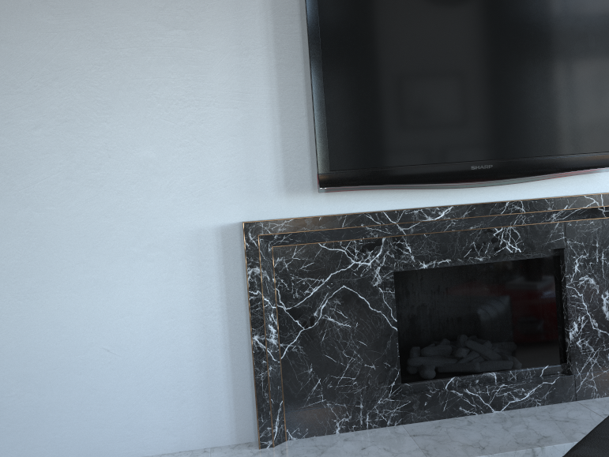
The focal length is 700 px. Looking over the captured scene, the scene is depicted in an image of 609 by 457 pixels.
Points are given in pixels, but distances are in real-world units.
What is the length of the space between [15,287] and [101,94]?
2.27 ft

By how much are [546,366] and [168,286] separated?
1417mm

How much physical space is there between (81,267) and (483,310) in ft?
4.67

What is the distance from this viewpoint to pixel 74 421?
2.41 metres

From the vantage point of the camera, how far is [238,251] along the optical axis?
8.00ft

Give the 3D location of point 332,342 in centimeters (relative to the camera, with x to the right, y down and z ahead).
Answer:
(10, 40, 246)

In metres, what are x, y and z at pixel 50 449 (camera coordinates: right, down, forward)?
(-0.84, 0.73, 2.40)

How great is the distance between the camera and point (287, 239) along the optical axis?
7.87 feet

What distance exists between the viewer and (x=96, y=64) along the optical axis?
7.69 ft

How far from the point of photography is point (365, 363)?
2.48m

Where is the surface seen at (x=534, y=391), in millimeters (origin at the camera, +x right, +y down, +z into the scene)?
(846, 598, 2567)

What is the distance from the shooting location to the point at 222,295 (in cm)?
244

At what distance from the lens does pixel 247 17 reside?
2394 millimetres

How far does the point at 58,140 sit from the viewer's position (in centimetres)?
234

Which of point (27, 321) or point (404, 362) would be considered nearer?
point (27, 321)

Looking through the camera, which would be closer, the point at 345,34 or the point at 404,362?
the point at 345,34

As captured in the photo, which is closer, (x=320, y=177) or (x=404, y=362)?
(x=320, y=177)

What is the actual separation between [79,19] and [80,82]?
209mm

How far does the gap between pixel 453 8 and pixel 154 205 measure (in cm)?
123

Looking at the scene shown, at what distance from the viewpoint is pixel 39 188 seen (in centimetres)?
235

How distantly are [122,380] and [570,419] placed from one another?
1.54m
